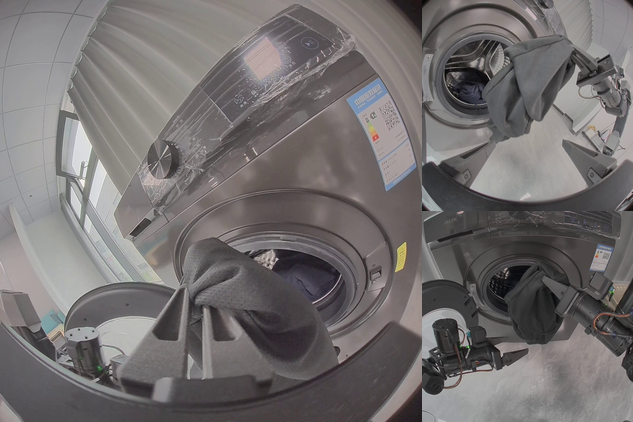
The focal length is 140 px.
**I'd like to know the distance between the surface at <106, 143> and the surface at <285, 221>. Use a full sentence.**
The direct distance between the surface at <106, 143> and the surface at <285, 221> works out to 136.5 cm.

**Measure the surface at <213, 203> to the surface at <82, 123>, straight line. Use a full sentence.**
Measured point to point, the surface at <213, 203> and the surface at <82, 123> are 179.1 cm apart.

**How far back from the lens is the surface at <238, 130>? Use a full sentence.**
Seen from the camera, the surface at <238, 130> lies at a depth of 14.4 cm.

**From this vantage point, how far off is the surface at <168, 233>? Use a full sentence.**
In this image, the depth of the surface at <168, 233> is roughly 27.8 cm.

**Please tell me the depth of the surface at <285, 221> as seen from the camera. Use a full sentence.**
The surface at <285, 221> lies at roughly 18.2 cm from the camera.

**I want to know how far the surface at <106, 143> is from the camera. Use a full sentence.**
The surface at <106, 143> appears at a camera distance of 94.4 cm.

